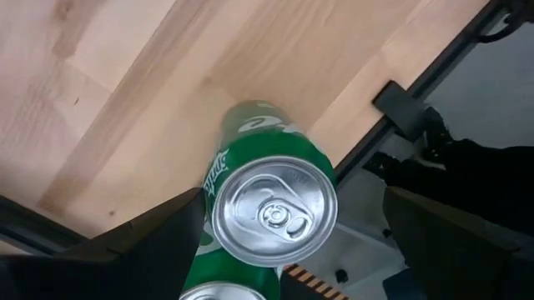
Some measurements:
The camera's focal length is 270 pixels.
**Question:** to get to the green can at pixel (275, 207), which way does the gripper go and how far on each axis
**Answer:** Left: 0.7 centimeters, then down: 0.5 centimeters, then forward: 0.2 centimeters.

